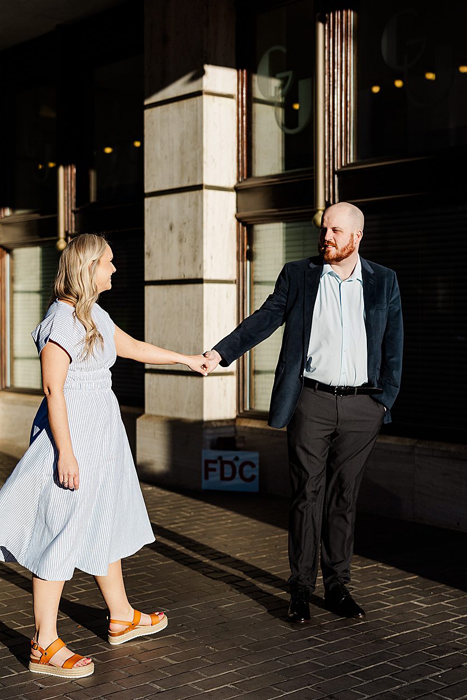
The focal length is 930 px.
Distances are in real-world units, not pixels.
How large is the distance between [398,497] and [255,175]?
3515 mm

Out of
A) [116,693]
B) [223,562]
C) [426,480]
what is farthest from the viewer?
[426,480]

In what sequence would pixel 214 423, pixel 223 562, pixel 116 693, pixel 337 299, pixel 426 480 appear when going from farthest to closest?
pixel 214 423
pixel 426 480
pixel 223 562
pixel 337 299
pixel 116 693

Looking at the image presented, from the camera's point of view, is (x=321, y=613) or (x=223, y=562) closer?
(x=321, y=613)

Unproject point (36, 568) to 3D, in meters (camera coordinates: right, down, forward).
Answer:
(-0.87, 0.97, 4.15)

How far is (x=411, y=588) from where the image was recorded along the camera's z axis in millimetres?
5563

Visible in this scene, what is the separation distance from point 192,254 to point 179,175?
0.82 metres

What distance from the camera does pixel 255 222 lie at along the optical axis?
29.9 ft

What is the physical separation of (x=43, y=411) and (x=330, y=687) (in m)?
1.77

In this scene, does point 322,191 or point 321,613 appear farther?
point 322,191

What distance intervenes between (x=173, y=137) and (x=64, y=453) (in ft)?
18.6

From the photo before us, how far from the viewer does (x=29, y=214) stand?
12194 millimetres

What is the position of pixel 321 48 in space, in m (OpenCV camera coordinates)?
(0.76, -2.61, 8.09)

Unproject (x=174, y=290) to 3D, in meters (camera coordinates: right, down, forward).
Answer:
(-0.58, -0.59, 9.18)

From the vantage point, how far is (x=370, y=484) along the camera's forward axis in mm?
7805

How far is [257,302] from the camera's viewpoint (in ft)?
30.3

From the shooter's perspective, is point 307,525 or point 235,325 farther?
point 235,325

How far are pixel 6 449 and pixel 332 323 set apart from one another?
7832 mm

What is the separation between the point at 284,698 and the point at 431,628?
1.22 meters

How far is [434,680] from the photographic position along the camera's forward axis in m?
4.10

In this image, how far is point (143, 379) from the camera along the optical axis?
10.3 m

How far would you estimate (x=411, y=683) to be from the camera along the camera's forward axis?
4071 mm

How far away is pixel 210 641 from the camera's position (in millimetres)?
4665
